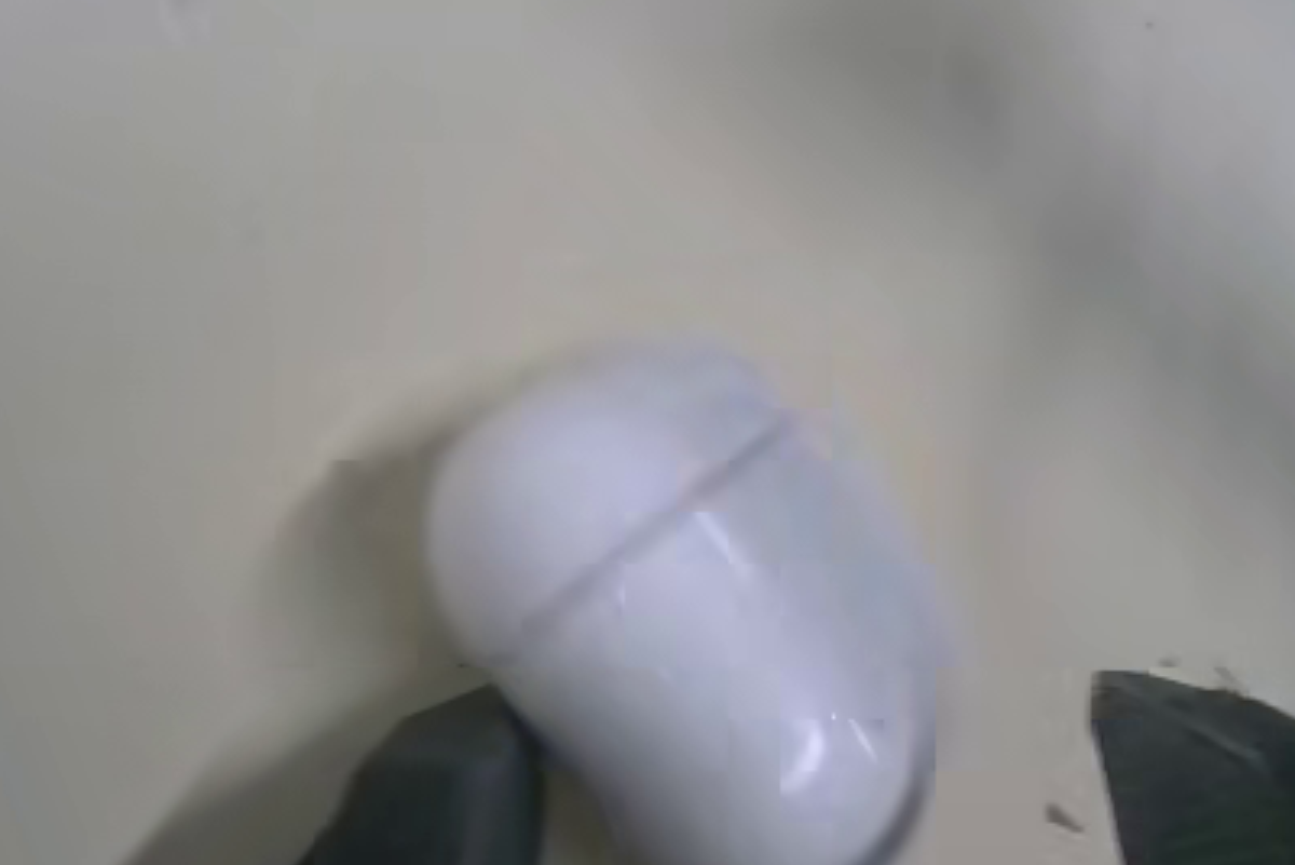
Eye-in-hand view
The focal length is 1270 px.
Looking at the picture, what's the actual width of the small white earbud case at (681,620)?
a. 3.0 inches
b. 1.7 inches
b
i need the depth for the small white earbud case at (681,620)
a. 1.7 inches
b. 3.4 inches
b
